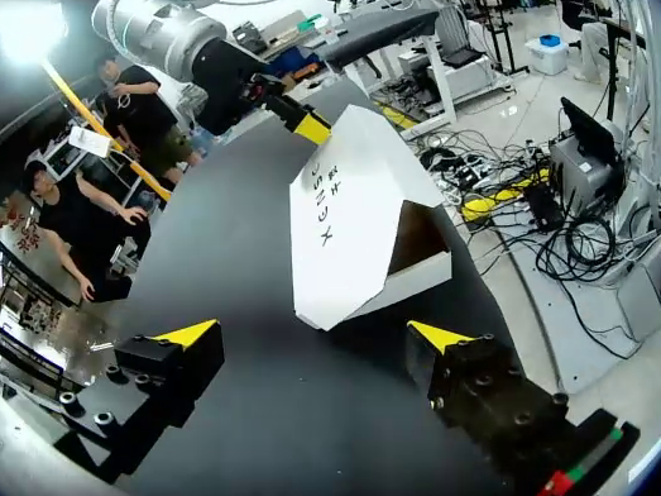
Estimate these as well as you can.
Work out how far the spot at x=429, y=363 is from the camera's viewpoint. In centimetres, please.
about 9.0 cm
Q: distance between the spot at x=240, y=93 and the spot at x=429, y=363 (centimetres)?
about 28.6 cm
Report the depth value at the spot at x=456, y=60. In centimetres, please.
about 129.3 cm
what is distance between the spot at x=436, y=301 and the spot at x=450, y=273
In centimetres, please.
about 2.7 cm
How far away does the spot at x=240, y=93 sit from the point where this was shot (centimetres)?
about 23.7 cm
Tell me which of the spot at x=142, y=57 and the spot at x=406, y=443 is more distant from the lens.
the spot at x=142, y=57
